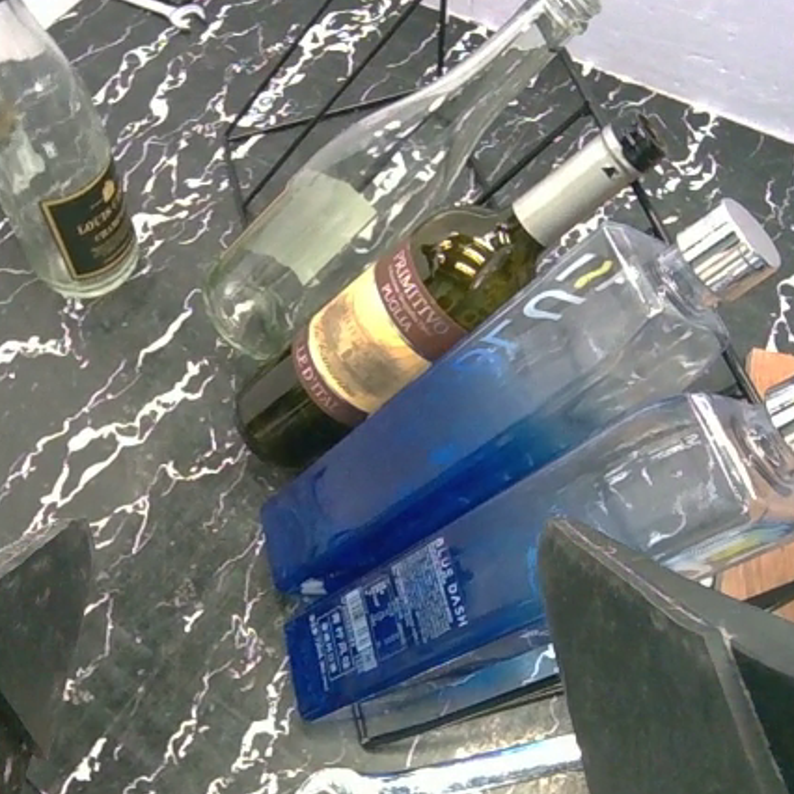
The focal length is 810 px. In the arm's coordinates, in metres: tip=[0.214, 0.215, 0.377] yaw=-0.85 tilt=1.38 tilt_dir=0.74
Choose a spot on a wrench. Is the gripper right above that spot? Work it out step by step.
Wrench: pixel (369, 793)
Where the gripper would land: (389, 762)
Offset right in the picture ~ -0.012 m
Offset up in the picture ~ -0.016 m
Picture right, in the arm's axes = (cos(yaw), sin(yaw)) = (cos(-0.85), sin(-0.85)) = (0.660, -0.751)
Picture up, in the arm's axes = (-sin(yaw), cos(yaw)) = (0.751, 0.660)
Move = offset right * picture right + offset up * picture up = -0.012 * (0.660, -0.751) + (-0.016) * (0.751, 0.660) = (-0.020, -0.002) m
New position = tip + move = (0.214, 0.215) + (-0.020, -0.002) = (0.194, 0.213) m
Distance to move = sqrt((-0.020)**2 + (-0.002)**2) = 0.02010 m
Lined up (within 0.02 m)? 0.02010 >= 0.02, so no
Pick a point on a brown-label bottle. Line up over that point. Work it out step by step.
Brown-label bottle: pixel (88, 219)
Where the gripper would land: (389, 762)
Offset right in the picture ~ -0.177 m
Offset up in the picture ~ 0.326 m
Picture right, in the arm's axes = (cos(yaw), sin(yaw)) = (cos(-0.85), sin(-0.85)) = (0.660, -0.751)
Picture up, in the arm's axes = (-sin(yaw), cos(yaw)) = (0.751, 0.660)
Move = offset right * picture right + offset up * picture up = -0.177 * (0.660, -0.751) + 0.326 * (0.751, 0.660) = (0.128, 0.348) m
New position = tip + move = (0.214, 0.215) + (0.128, 0.348) = (0.342, 0.563) m
Distance to move = sqrt(0.128**2 + 0.348**2) = 0.371 m
Lined up already (within 0.02 m)? 0.371 >= 0.02, so no
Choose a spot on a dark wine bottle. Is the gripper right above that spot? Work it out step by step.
Dark wine bottle: pixel (429, 289)
Where the gripper would land: (389, 762)
Offset right in the picture ~ 0.037 m
Offset up in the picture ~ 0.209 m
Picture right, in the arm's axes = (cos(yaw), sin(yaw)) = (cos(-0.85), sin(-0.85)) = (0.660, -0.751)
Picture up, in the arm's axes = (-sin(yaw), cos(yaw)) = (0.751, 0.660)
Move = offset right * picture right + offset up * picture up = 0.037 * (0.660, -0.751) + 0.209 * (0.751, 0.660) = (0.181, 0.110) m
New position = tip + move = (0.214, 0.215) + (0.181, 0.110) = (0.395, 0.325) m
Distance to move = sqrt(0.181**2 + 0.110**2) = 0.212 m
Lined up (within 0.02 m)? 0.212 >= 0.02, so no
